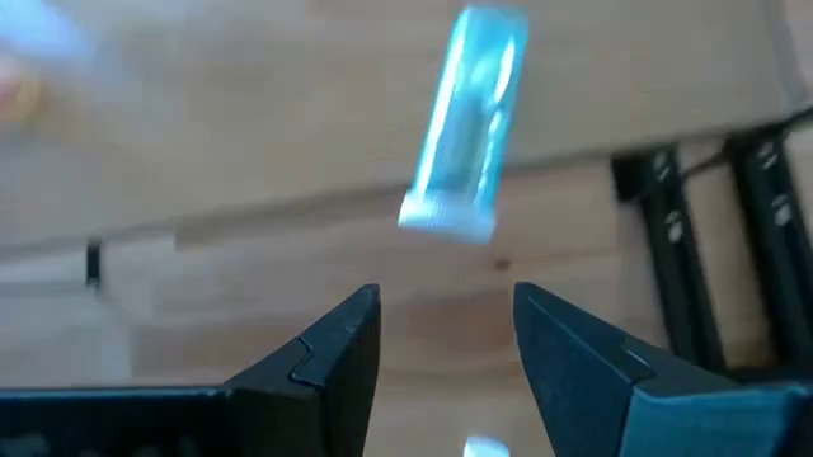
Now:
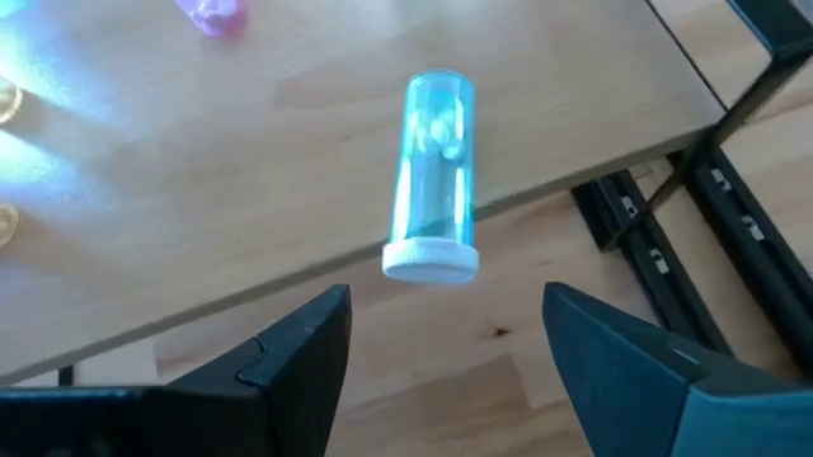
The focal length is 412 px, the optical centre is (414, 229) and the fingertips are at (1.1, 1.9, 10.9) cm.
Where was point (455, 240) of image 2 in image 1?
[475, 204]
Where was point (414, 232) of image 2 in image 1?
[436, 184]
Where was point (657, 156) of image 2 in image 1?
[708, 136]
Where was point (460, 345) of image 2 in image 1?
[462, 271]
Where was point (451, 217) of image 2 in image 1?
[477, 171]
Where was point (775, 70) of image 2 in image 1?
out of view
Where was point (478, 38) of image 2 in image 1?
out of view
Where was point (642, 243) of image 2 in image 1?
[662, 207]
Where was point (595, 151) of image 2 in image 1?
[640, 126]
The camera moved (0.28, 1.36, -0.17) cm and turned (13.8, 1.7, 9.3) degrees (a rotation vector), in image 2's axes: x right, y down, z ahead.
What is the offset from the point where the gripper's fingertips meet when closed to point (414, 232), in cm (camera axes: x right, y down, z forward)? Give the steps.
In image 1: (436, 184)
Lens distortion: small
Corrected for the turn = (436, 184) rotated by (-13.8, -1.7, -9.3) degrees = (424, 281)
Parallax in y = 281 − 232 = 49 px
Pixels from centre = 281 − 229 = 52 px
Depth = (focal length × move down − pixels from centre × move ahead) / parallax = (412 × 1.36 − 52 × (-0.17)) / 49 = (560.32 − (-8.84)) / 49 = 569.16 / 49 = 11.6 cm
Right of the camera = (x − centre x) × depth / focal length = (414 − 414) × 11.6 / 412 = 0.0 cm
Down from the camera = (y − centre y) × depth / focal length = (232 − 229) × 11.6 / 412 = 0.1 cm
Offset = (right, down, depth) − fingertips = (0.0, 0.1, 11.6) − (1.1, 1.9, 10.9) = (-1.1, -1.8, 0.7) cm
Would closing now pinch that exact spot? maybe
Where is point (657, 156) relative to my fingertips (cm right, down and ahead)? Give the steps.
In image 1: (708, 136)
Lens distortion: small
Corrected for the turn = (708, 136) rotated by (-13.8, -1.7, -9.3) degrees = (670, 195)
Parallax in y = 195 − 156 = 39 px
Pixels from centre = 195 − 229 = -34 px
Depth = (focal length × move down − pixels from centre × move ahead) / parallax = (412 × 1.36 − (-34) × (-0.17)) / 39 = (560.32 − 5.78) / 39 = 554.54 / 39 = 14.2 cm
Right of the camera = (x − centre x) × depth / focal length = (657 − 414) × 14.2 / 412 = 8.4 cm
Down from the camera = (y − centre y) × depth / focal length = (156 − 229) × 14.2 / 412 = -2.5 cm
Offset = (right, down, depth) − fingertips = (8.4, -2.5, 14.2) − (1.1, 1.9, 10.9) = (7.3, -4.4, 3.3) cm
Would closing now pinch that exact spot? no
